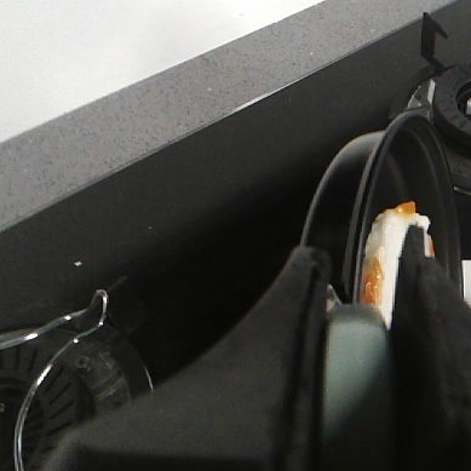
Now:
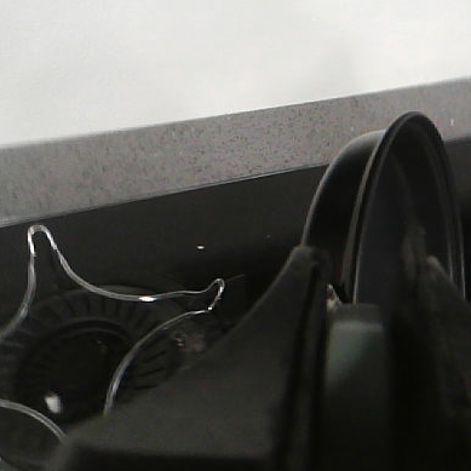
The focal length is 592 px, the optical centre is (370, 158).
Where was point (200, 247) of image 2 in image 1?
[77, 263]
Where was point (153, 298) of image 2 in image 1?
[36, 334]
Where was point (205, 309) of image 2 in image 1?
[96, 326]
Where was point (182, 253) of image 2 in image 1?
[58, 276]
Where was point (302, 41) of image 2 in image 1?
[121, 11]
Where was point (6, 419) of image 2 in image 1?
out of view
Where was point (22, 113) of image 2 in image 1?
out of view
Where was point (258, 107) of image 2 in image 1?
[99, 96]
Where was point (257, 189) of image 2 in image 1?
[123, 182]
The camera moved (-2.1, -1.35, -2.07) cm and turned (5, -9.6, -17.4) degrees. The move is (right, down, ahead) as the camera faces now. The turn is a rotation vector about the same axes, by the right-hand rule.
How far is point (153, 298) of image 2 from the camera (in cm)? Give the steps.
Match in image 1: (36, 334)
Lens distortion: small
With the camera's turn undone = (36, 334) rotated by (-5, 9.6, 17.4) degrees = (108, 286)
Shift in x = 108 - 153 = -45 px
Pixels from centre = 108 - 370 = -262 px
Depth = (focal length * move right - pixels from centre * move ahead) / shift = (592 * (-2.1) - (-262) * (-2.07)) / (-45) = (-1243.2 - 542.34) / (-45) = -1785.54 / (-45) = 39.7 cm
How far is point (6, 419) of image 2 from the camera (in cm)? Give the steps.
Match in image 1: out of view, so can't triangulate
Depth by eye ≈ 34.3 cm
